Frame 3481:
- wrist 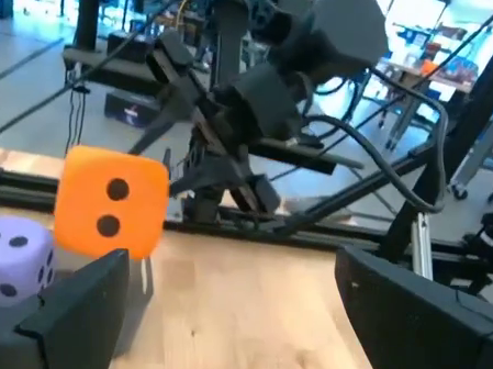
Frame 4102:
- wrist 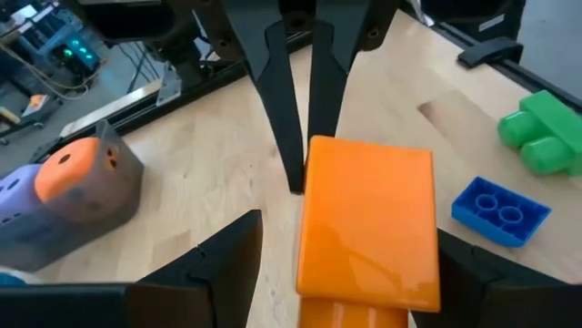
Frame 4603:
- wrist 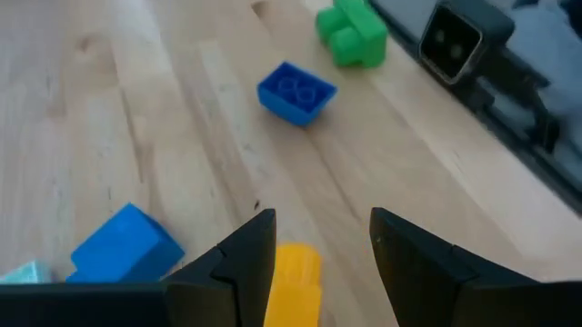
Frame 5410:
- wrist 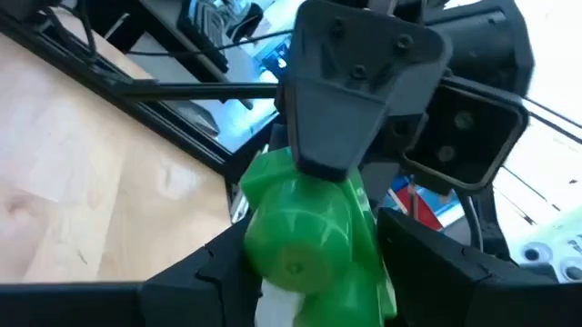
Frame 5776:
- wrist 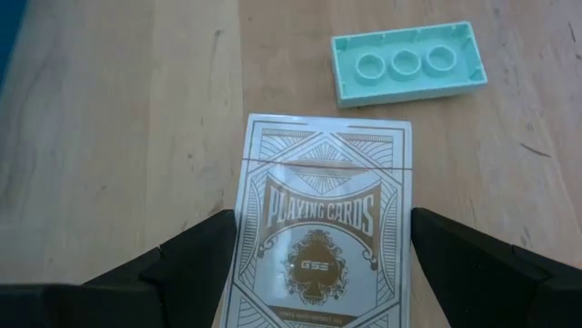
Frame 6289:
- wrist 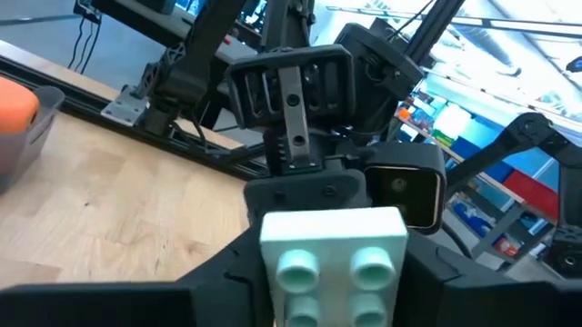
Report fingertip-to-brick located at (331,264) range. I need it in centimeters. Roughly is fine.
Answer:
about 4 centimetres
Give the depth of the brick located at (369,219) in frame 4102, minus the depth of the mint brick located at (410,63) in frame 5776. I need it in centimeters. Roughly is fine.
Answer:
-6 centimetres
